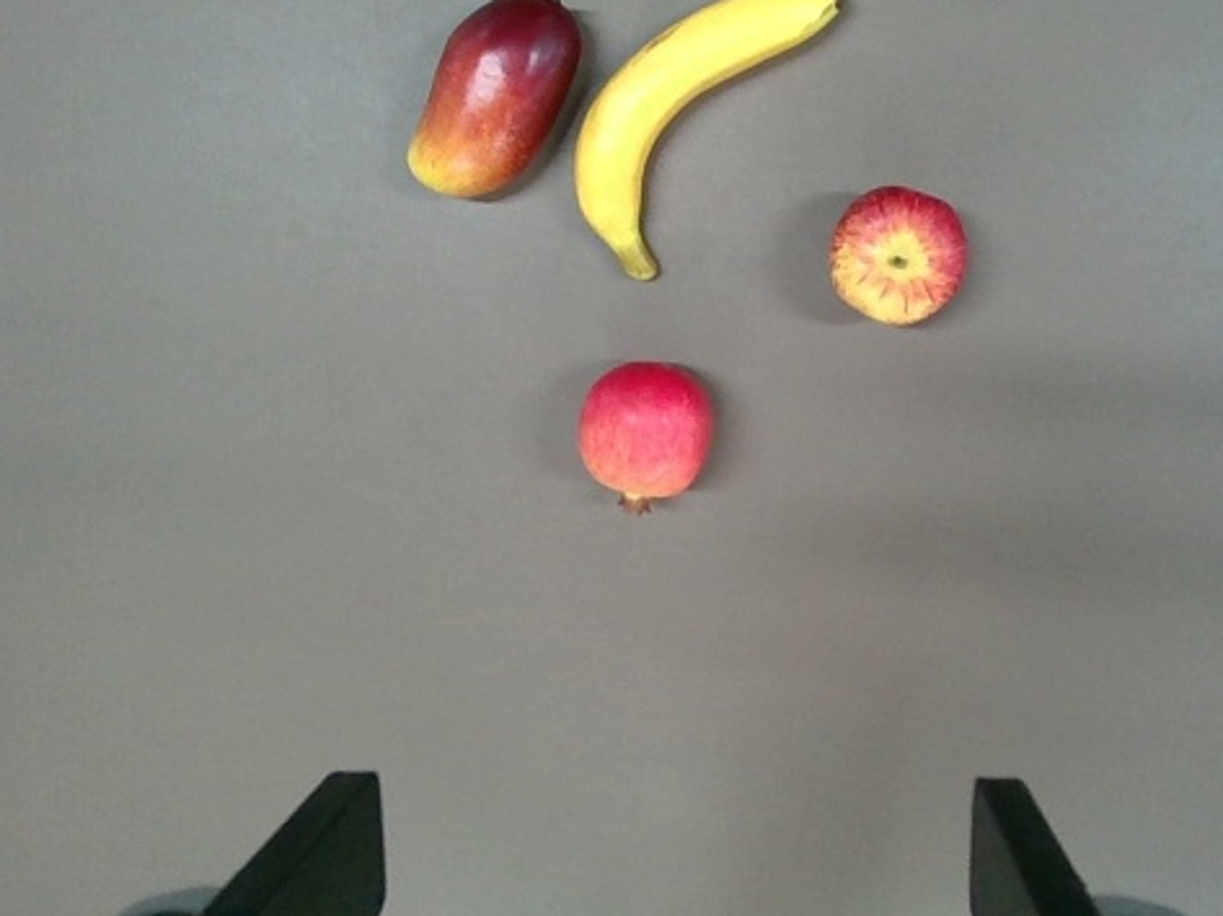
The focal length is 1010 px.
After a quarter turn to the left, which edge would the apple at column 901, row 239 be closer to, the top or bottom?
Top.
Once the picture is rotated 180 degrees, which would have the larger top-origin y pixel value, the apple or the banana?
The banana.
